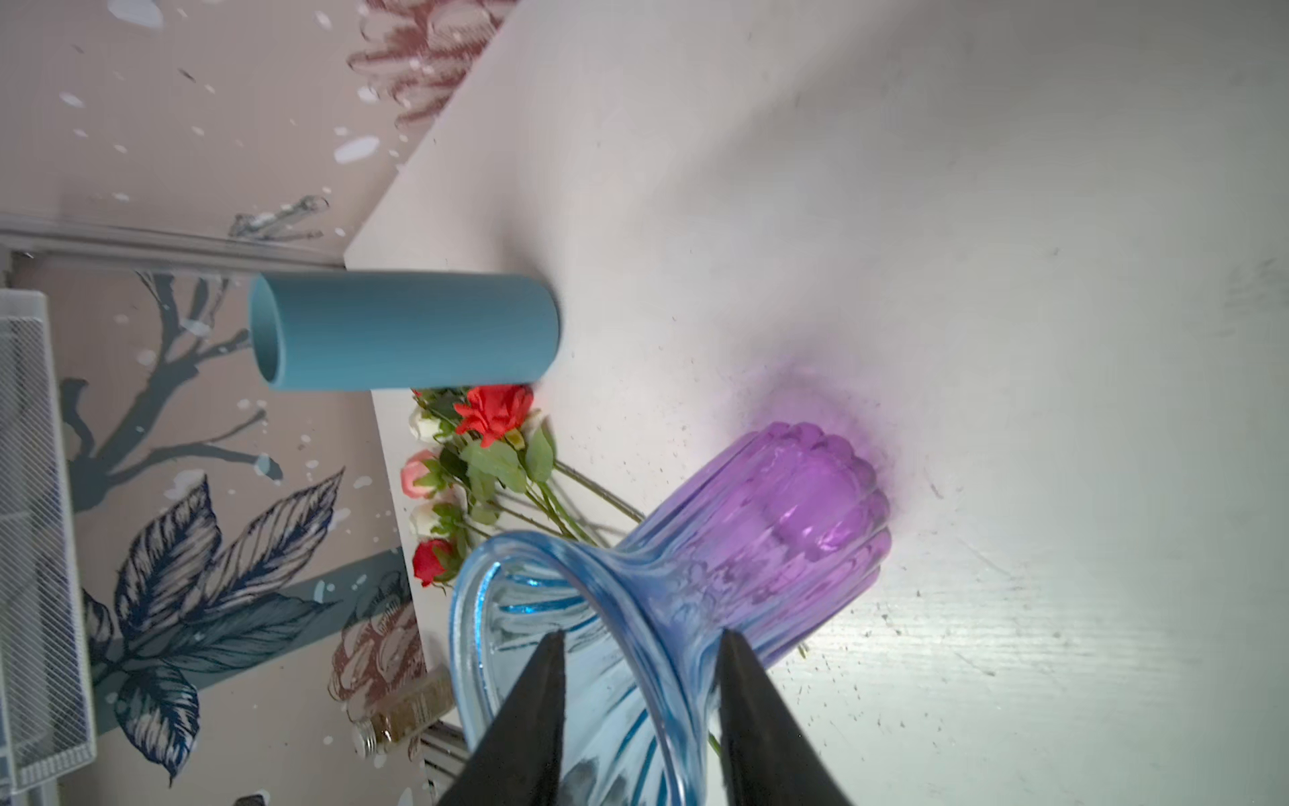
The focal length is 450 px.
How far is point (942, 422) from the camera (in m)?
0.248
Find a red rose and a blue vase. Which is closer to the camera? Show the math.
Red rose: at (499, 407), depth ~ 44.0 cm
Blue vase: at (346, 331), depth ~ 29.5 cm
Depths: 29.5 < 44.0
Closer to the camera: blue vase
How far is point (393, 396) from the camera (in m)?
0.681
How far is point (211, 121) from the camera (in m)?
0.489
